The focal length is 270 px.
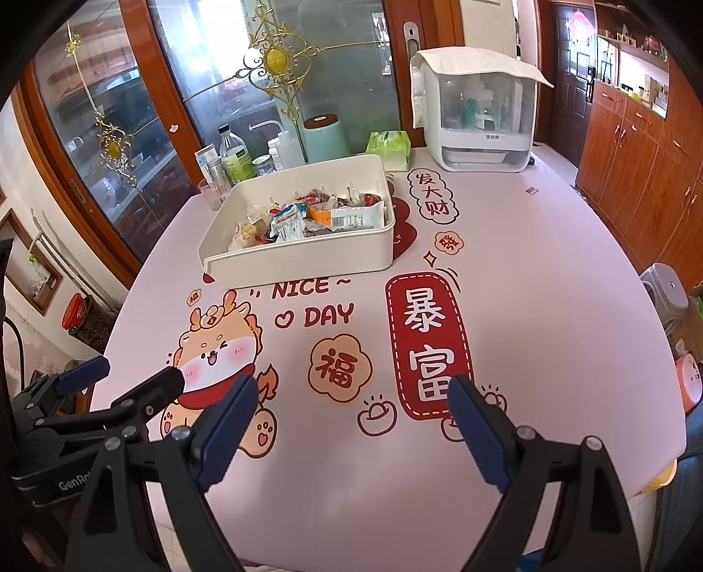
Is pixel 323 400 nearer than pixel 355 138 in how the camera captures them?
Yes

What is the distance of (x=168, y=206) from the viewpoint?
1.426 meters

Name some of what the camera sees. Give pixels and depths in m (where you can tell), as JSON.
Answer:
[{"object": "snacks", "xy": [307, 215]}, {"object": "bin", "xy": [303, 260], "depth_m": 0.375}]

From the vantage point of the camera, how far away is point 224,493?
0.243 metres

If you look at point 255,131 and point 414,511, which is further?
point 255,131

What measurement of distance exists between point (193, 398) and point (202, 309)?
16.4cm

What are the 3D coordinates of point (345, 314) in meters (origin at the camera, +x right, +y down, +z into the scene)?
(-0.010, 0.016, 0.368)

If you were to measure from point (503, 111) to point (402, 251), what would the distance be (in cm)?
41.9

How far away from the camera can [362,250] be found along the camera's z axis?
1.180ft

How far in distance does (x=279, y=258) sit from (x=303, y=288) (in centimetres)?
6.5

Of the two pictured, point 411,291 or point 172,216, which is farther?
point 172,216

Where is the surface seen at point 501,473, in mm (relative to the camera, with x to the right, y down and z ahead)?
(46, 53, 62)

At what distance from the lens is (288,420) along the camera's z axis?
293mm

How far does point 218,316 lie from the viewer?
40.9 cm

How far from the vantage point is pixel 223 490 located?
245mm

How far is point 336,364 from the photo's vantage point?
32.8cm

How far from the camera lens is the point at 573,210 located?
42.2 centimetres

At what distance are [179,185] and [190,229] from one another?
1.394m
